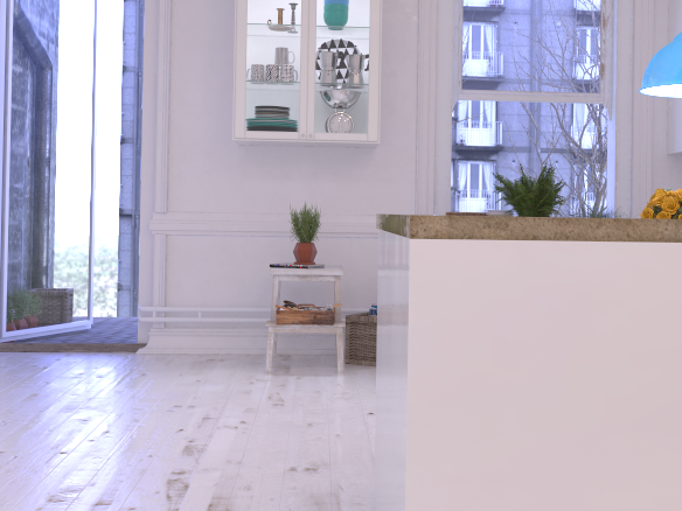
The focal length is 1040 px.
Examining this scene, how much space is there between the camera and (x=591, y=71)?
636cm

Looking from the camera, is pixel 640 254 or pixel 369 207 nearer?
pixel 640 254

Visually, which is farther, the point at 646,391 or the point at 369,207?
the point at 369,207

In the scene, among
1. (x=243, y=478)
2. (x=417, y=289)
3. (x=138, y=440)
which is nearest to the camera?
(x=417, y=289)

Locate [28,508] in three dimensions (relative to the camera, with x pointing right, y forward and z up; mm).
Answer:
(-872, 3019, -706)

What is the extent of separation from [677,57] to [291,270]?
2.35 metres

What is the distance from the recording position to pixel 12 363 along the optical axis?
575 cm

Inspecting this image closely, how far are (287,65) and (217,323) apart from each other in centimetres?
159

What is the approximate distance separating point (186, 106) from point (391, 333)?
4051 millimetres

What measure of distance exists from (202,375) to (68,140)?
92.0 inches

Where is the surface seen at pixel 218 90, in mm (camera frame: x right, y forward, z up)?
(-723, 6170, 983)

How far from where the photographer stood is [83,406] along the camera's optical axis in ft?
14.9

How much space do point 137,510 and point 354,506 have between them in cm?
61

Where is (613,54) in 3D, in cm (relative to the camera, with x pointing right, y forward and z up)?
(170, 631, 126)

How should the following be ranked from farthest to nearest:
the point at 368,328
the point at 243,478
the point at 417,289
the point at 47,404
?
the point at 368,328
the point at 47,404
the point at 243,478
the point at 417,289

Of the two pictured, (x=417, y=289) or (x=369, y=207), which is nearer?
(x=417, y=289)

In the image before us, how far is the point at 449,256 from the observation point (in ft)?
6.43

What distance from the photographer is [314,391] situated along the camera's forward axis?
4.93 meters

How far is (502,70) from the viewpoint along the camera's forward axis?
635 centimetres

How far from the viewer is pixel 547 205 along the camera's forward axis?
5.61 metres

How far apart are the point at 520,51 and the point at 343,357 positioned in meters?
2.18

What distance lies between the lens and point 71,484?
327 cm

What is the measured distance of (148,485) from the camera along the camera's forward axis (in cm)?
325
